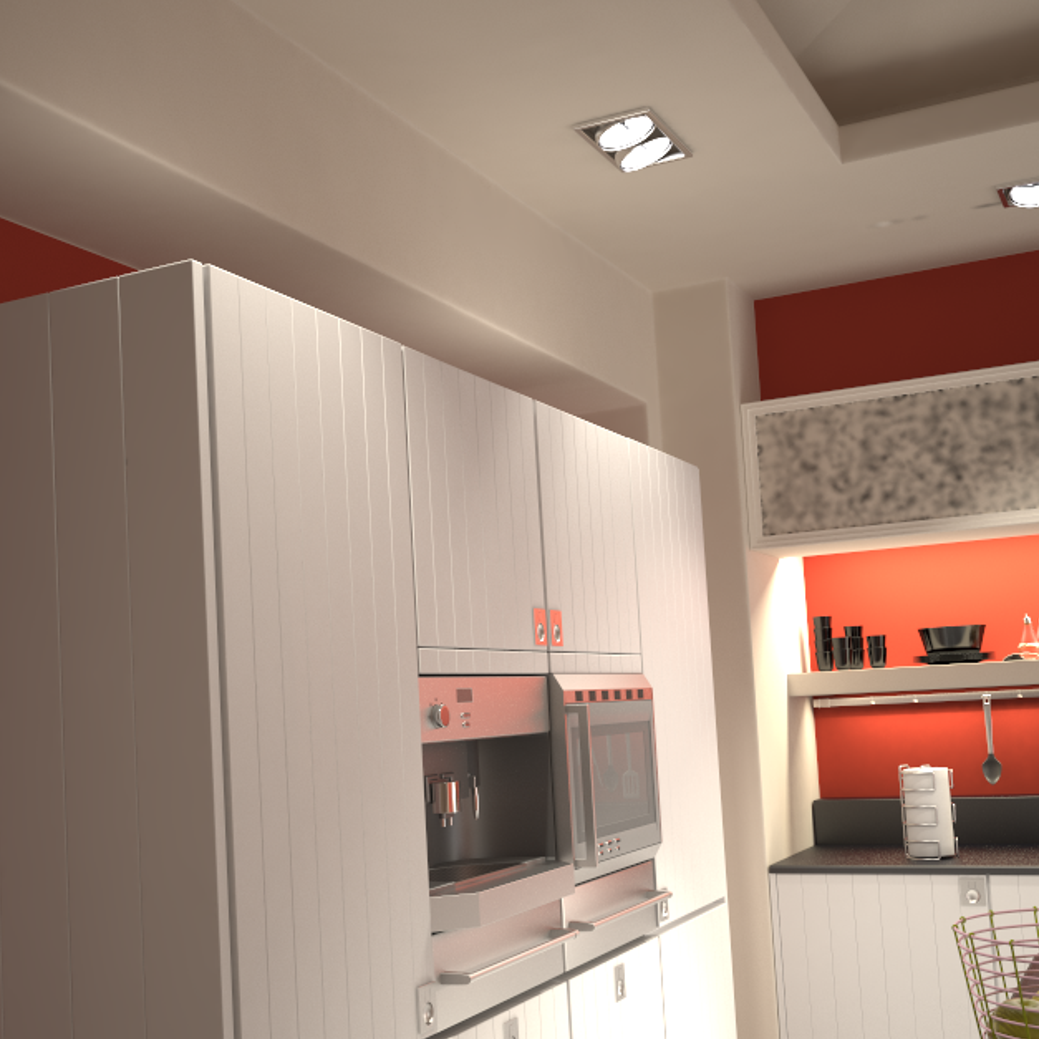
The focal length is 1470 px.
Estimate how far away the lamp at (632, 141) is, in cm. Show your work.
Opposite edges: (575, 127), (690, 153)
Physical size ~ 30.2 cm
Size in pixels = sqrt((690 - 575)**2 + (153 - 127)**2) = 118 px
Depth = focal length * physical size / size in pixels = 1470 * 30.2 / 118 = 376.2 cm
